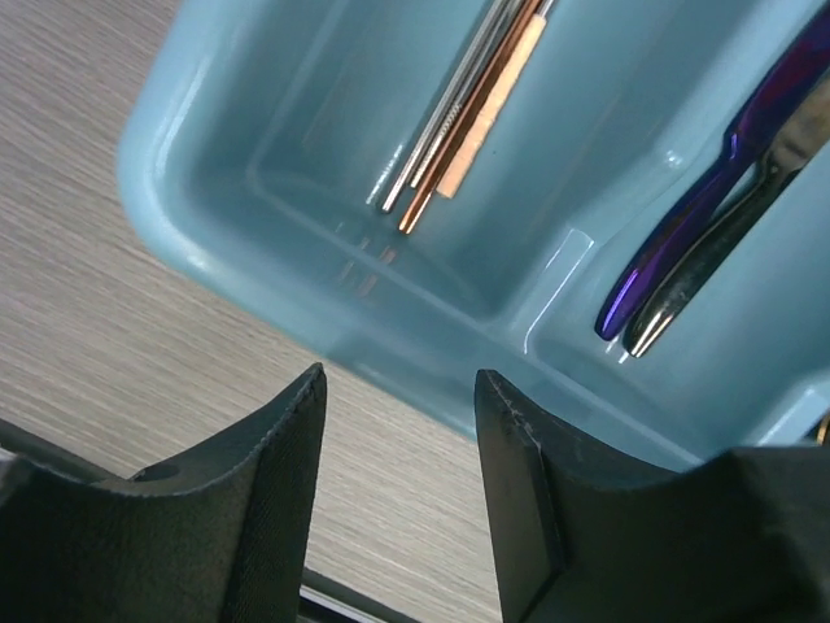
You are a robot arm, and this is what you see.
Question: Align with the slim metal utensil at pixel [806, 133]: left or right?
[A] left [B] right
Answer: B

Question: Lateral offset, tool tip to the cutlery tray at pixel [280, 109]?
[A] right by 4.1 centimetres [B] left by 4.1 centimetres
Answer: B

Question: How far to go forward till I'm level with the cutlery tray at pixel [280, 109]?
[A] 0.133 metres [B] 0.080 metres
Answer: B

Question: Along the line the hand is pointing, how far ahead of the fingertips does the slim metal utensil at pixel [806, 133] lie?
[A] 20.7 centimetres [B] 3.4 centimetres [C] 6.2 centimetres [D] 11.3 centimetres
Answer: D

